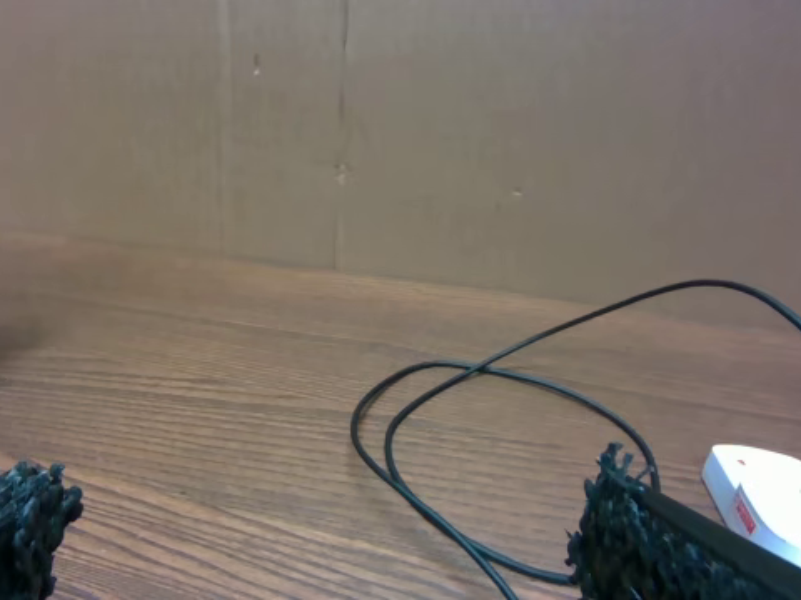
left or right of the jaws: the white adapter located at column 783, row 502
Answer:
right
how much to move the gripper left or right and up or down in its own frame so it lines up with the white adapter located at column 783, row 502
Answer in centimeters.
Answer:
right by 25.5 / down by 15.9
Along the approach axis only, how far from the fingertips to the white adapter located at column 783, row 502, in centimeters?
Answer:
15.6
